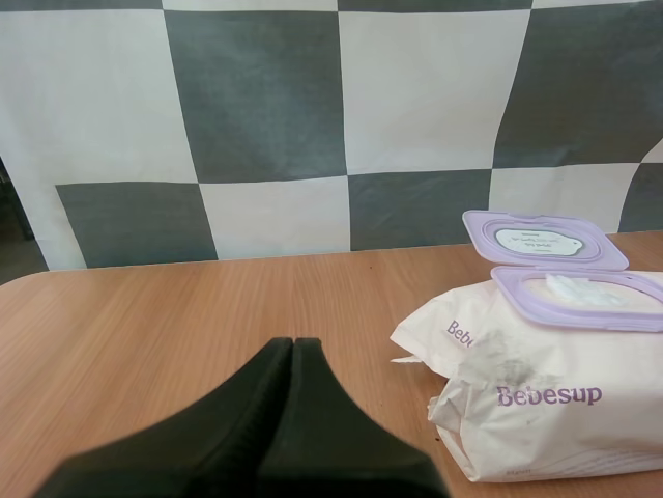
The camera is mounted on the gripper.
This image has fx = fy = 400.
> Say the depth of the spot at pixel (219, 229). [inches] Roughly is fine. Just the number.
17
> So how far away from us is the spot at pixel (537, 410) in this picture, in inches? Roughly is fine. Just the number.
8
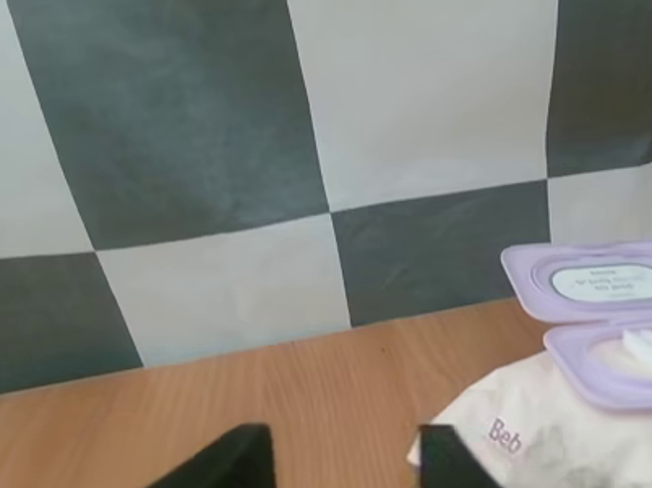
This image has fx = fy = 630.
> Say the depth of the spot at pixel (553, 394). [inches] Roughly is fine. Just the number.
9
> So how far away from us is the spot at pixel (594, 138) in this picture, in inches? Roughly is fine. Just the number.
16
